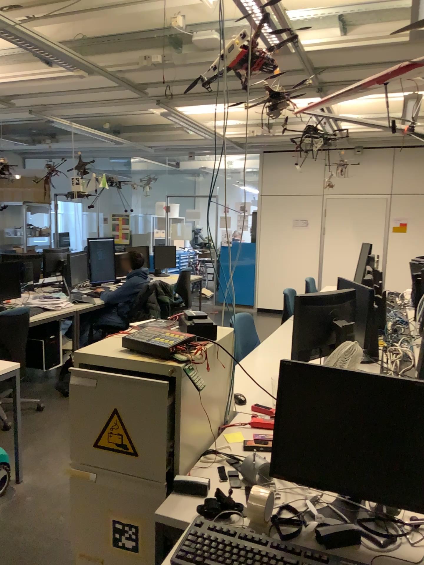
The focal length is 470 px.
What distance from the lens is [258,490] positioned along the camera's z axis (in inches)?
56.5

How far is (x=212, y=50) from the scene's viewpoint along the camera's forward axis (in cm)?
372

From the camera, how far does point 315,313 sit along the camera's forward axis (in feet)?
7.89

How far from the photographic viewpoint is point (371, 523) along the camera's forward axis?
4.27 feet

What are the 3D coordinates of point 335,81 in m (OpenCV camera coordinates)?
(0.99, -1.54, 3.72)

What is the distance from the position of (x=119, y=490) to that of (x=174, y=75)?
3.46 m

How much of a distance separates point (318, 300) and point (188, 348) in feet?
3.25

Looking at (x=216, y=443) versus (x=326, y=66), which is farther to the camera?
(x=326, y=66)

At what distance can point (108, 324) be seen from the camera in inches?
177

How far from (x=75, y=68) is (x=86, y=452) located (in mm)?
3169

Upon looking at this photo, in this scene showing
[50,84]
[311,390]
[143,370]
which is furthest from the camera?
[50,84]

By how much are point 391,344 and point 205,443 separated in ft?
8.07

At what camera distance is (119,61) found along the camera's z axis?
398cm

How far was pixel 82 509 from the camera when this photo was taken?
64.0 inches

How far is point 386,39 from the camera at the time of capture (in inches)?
132

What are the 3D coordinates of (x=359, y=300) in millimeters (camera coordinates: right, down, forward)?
(800, 128, 2520)

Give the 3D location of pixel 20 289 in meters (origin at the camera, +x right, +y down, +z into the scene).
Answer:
(-1.88, 0.13, 4.61)

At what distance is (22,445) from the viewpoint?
3.19m

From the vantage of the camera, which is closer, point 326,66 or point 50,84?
point 326,66

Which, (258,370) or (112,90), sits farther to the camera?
(112,90)

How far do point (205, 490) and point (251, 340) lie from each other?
1.87 meters

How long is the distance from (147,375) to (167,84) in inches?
132

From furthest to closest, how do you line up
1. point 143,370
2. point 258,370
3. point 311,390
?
point 258,370 → point 143,370 → point 311,390
